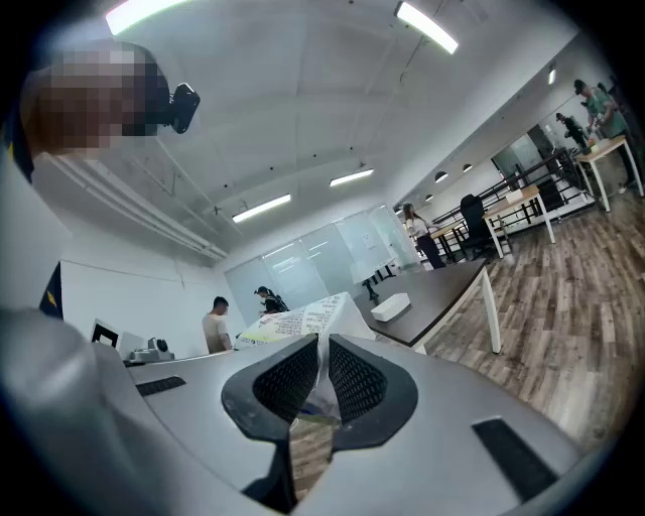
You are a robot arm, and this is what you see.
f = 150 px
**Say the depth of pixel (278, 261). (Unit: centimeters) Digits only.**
353

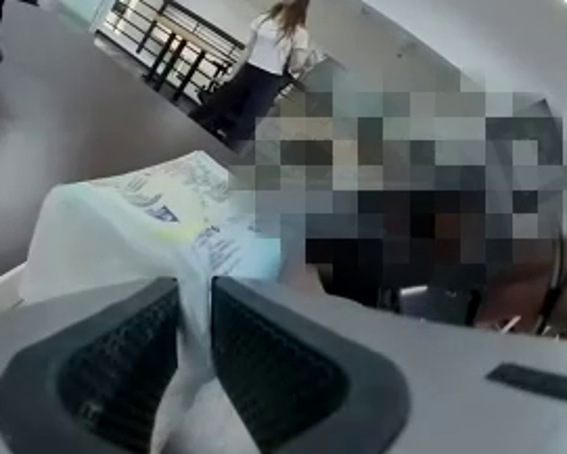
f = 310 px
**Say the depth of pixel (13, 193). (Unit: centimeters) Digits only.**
24

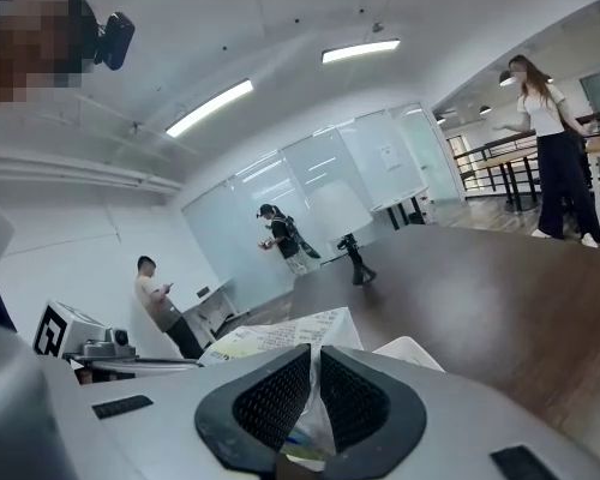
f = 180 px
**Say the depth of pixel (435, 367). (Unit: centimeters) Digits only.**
16

